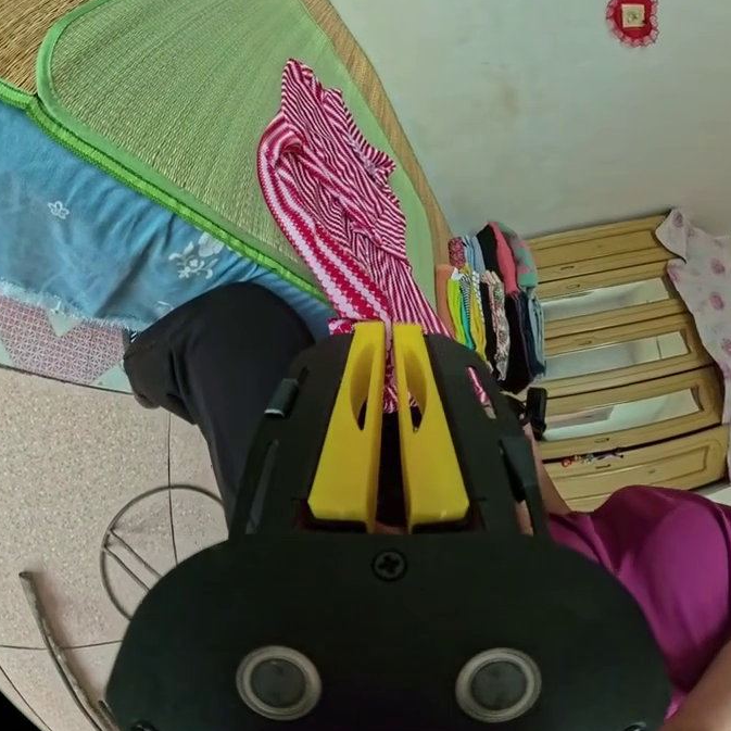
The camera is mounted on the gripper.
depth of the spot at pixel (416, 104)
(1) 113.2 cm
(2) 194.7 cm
1

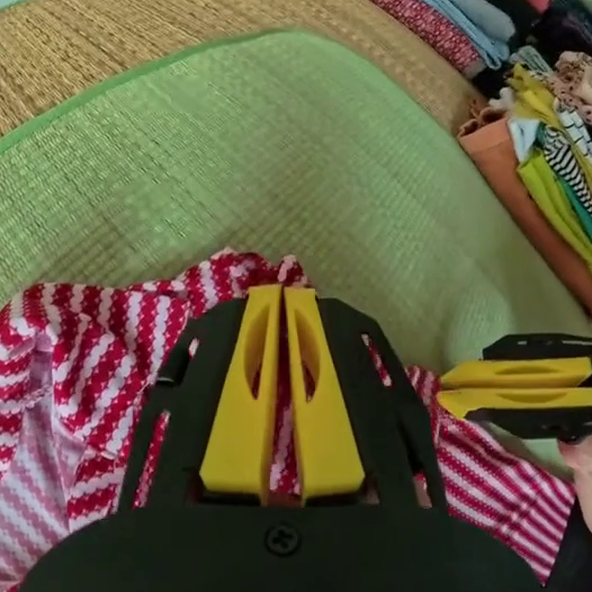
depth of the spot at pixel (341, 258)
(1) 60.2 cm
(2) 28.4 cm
2

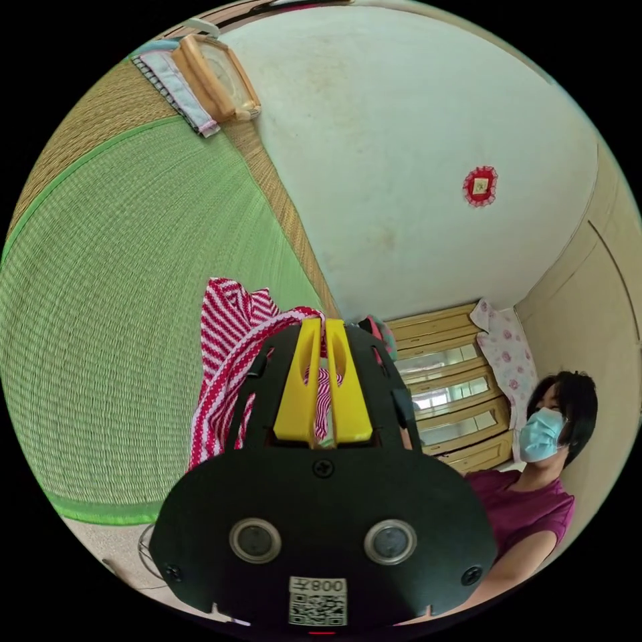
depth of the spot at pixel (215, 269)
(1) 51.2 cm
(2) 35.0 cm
2

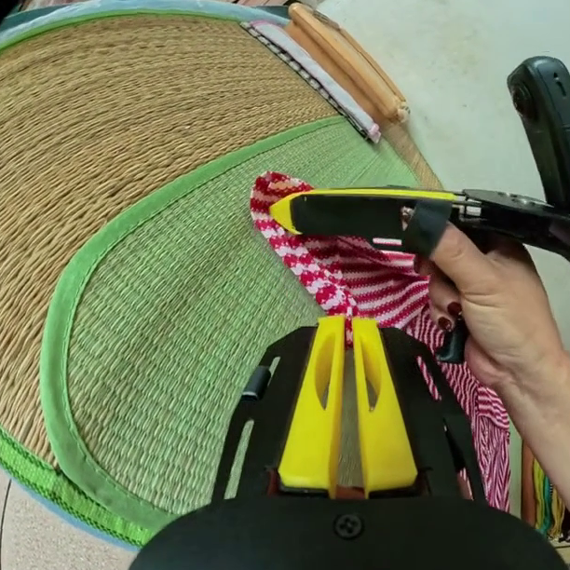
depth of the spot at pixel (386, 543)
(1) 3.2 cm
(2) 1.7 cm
1

